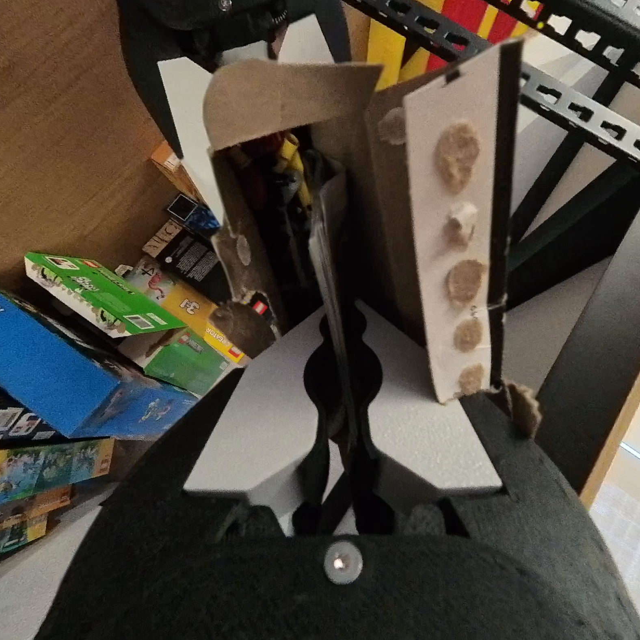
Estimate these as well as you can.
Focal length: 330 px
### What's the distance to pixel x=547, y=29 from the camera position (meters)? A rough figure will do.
Approximately 0.31 meters

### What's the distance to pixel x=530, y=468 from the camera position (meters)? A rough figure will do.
Approximately 0.06 meters

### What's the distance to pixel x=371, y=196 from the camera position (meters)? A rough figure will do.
Approximately 0.09 meters

